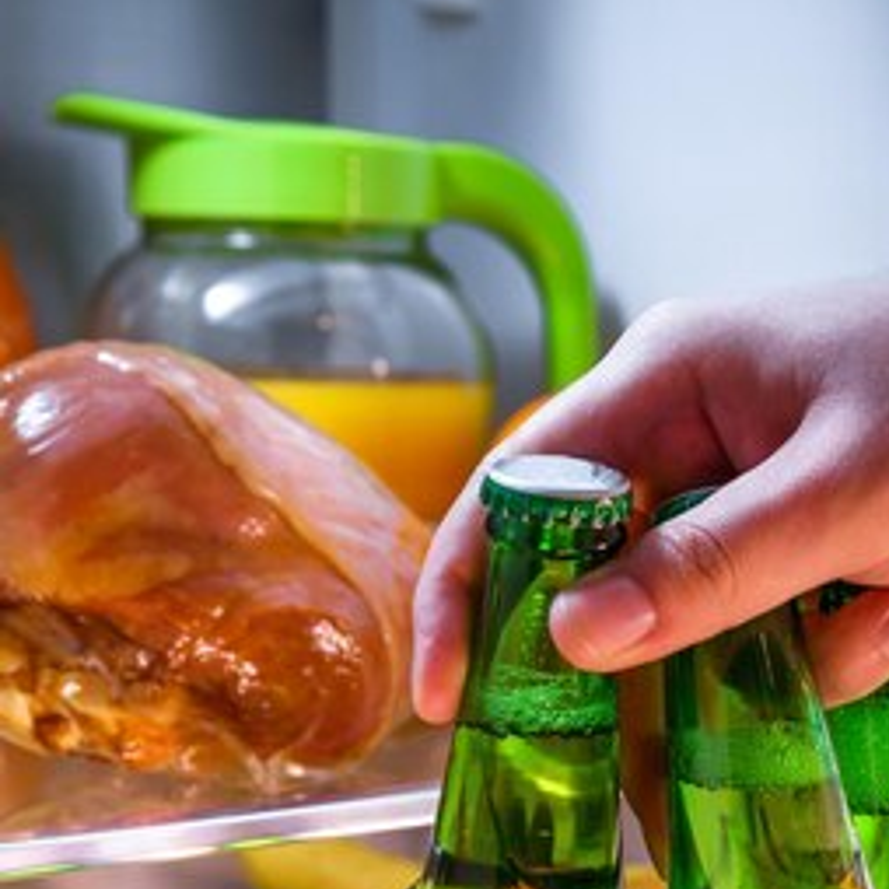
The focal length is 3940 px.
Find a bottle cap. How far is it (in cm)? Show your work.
Position in the image: (554, 498)
Edges: (481, 488), (628, 505)
Apparent span = sqrt((628 - 481)^2 + (505 - 488)^2) = 148 px
Physical span ≈ 3.1 cm
Distance from the camera = focal length * physical span / apparent span = 3940 * 3.1 / 148 = 82.5 cm
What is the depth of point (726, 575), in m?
0.832
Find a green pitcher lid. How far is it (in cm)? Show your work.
Position in the image: (264, 166)
Edges: (57, 117), (439, 194)
Apparent span = sqrt((439 - 57)^2 + (194 - 117)^2) = 390 px
Physical span ≈ 13.4 cm
Distance from the camera = focal length * physical span / apparent span = 3940 * 13.4 / 390 = 135.4 cm
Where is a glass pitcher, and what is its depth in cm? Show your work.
Position in the image: (337, 274)
Edges: (57, 113), (575, 372)
Apparent span = sqrt((575 - 57)^2 + (372 - 113)^2) = 579 px
Physical span ≈ 20.3 cm
Distance from the camera = focal length * physical span / apparent span = 3940 * 20.3 / 579 = 138.1 cm
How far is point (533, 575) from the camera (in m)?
0.835
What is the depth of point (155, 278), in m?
1.383
